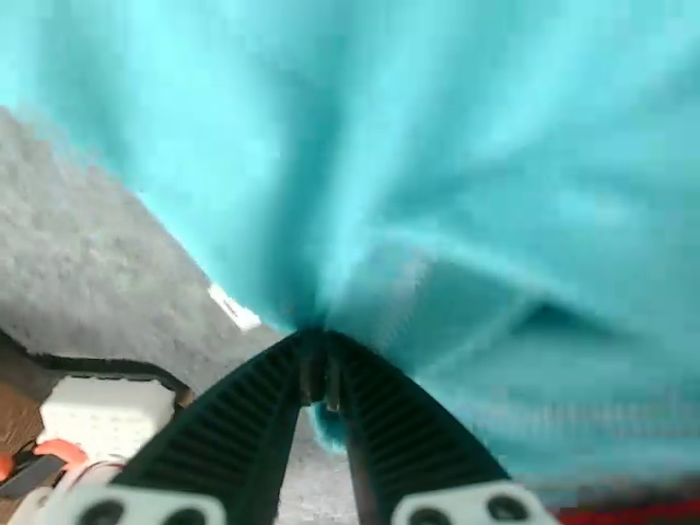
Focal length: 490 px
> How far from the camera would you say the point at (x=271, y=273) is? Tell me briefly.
136 millimeters.
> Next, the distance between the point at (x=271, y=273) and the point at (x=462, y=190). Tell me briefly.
Looks like 56 millimeters.
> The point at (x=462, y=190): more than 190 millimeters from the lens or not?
Nope
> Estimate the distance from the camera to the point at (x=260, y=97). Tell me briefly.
108 millimeters, roughly.
